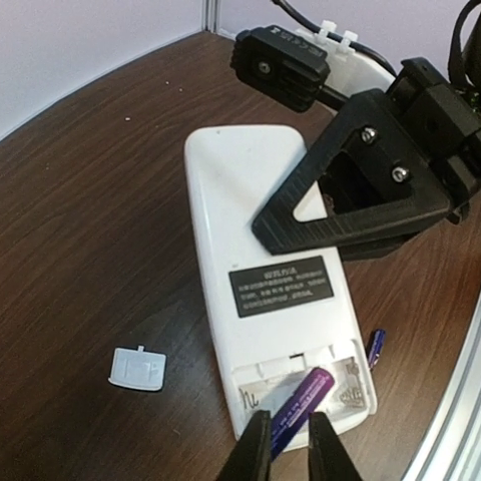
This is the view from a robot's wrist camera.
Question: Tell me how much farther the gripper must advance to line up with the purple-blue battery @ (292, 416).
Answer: Around 9 mm forward.

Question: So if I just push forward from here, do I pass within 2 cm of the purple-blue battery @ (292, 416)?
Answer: Yes

